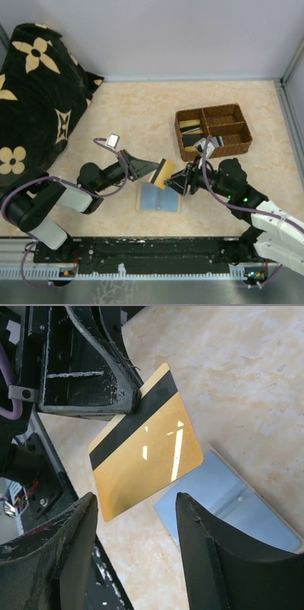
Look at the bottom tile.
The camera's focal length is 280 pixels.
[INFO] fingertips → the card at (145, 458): 2.5 centimeters
